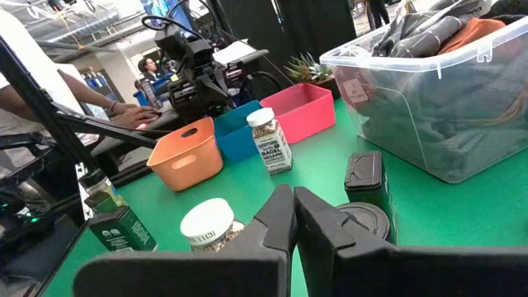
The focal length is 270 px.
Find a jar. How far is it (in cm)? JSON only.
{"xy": [209, 226], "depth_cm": 21.4}
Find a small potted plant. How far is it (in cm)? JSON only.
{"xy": [307, 71], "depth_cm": 65.6}
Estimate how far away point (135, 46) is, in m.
3.890
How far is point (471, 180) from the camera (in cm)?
29.2
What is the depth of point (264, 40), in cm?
217.6
